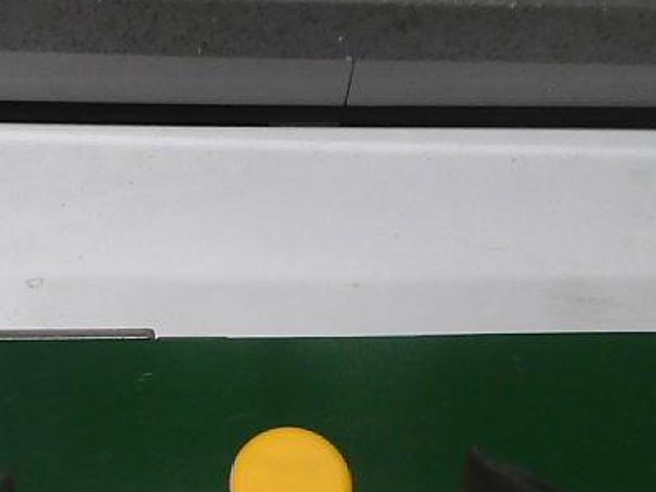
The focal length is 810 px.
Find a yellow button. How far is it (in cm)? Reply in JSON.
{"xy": [291, 479], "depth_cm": 27.8}
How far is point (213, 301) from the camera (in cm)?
45.1
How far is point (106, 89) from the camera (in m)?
0.500
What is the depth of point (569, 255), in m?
0.466
